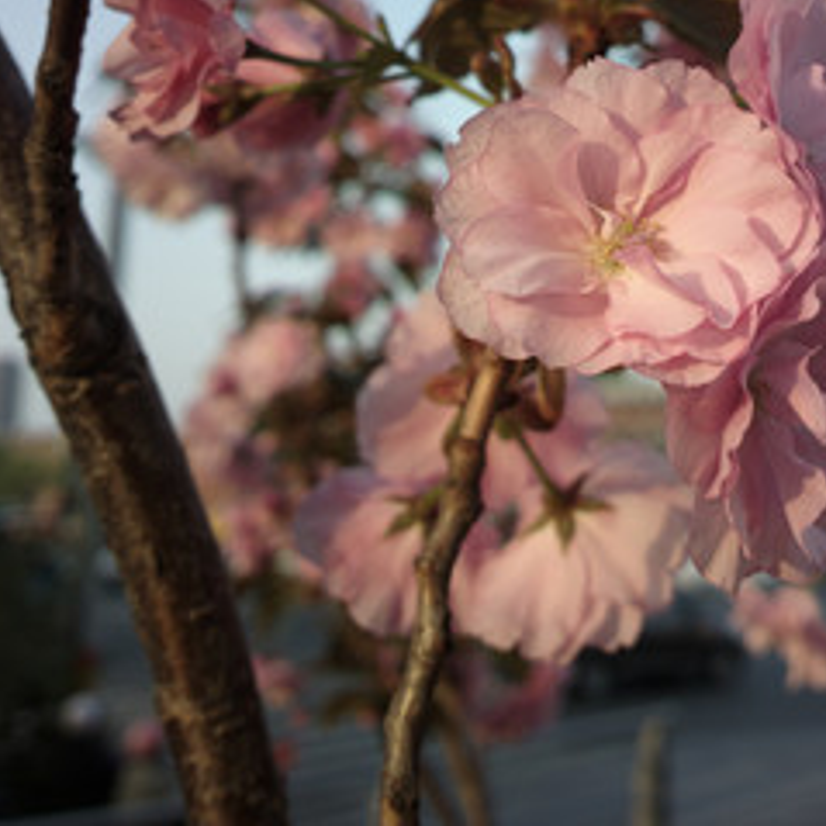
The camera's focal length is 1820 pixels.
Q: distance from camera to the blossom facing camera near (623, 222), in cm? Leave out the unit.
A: 23.2
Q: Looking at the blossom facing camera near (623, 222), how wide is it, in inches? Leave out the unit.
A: 1.8
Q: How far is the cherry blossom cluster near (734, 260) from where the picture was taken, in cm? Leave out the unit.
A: 21.9
